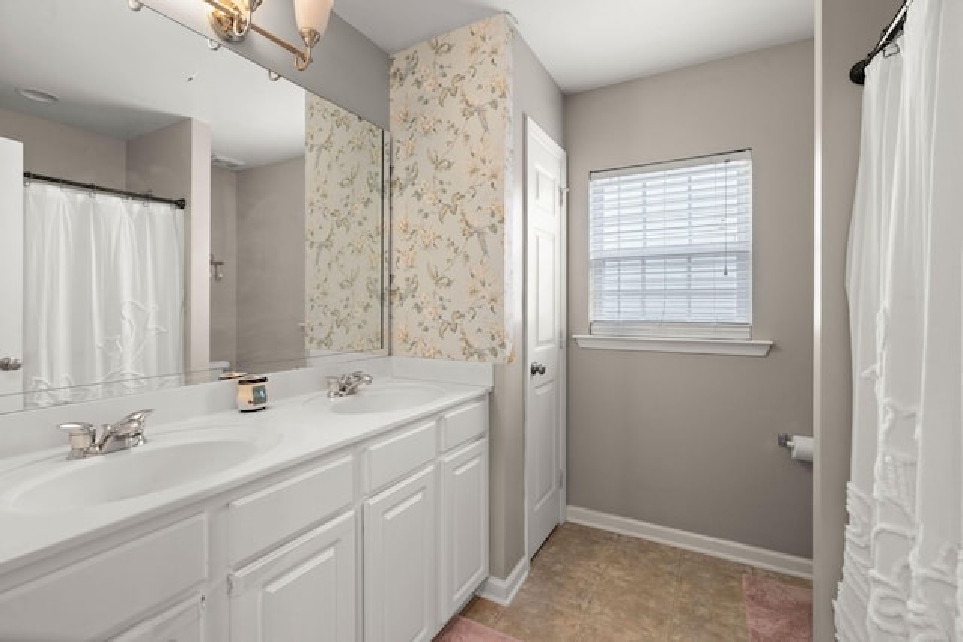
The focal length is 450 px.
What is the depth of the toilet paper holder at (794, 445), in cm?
199.4
